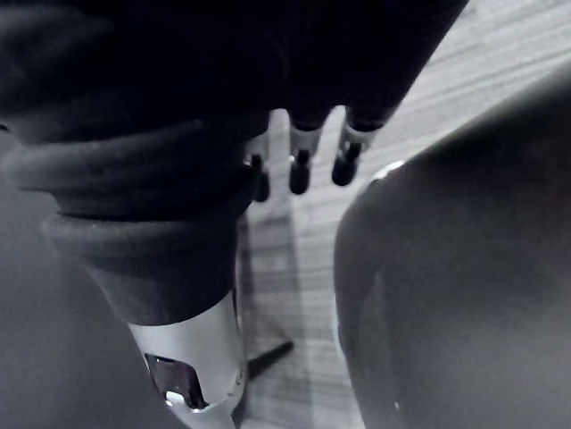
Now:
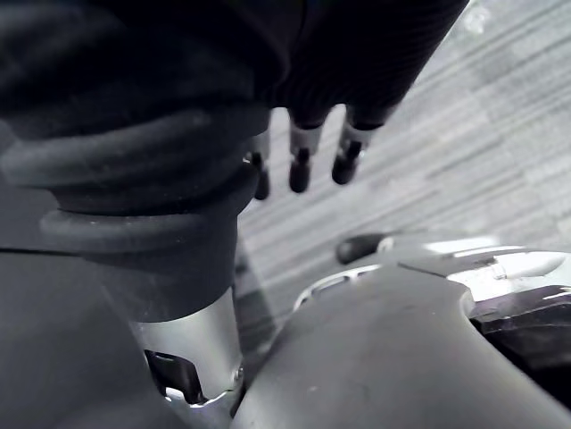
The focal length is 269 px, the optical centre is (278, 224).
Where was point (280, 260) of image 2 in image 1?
[312, 226]
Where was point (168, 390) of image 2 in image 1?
on the gripper
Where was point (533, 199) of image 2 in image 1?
out of view
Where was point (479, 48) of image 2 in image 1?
out of view
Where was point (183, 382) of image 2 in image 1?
on the gripper
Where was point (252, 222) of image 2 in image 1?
hidden
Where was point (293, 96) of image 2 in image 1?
on the gripper
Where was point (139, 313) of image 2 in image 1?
on the gripper
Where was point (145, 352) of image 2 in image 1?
on the gripper
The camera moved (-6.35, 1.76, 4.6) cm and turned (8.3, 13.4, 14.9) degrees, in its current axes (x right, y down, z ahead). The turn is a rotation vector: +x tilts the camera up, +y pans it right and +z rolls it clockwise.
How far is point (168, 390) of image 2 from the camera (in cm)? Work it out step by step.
In image 1: it moves with the camera, so can't triangulate
Depth by eye ≈ 8.0 cm
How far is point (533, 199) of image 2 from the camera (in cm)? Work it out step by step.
In image 1: out of view, so can't triangulate
Depth by eye ≈ 45.5 cm
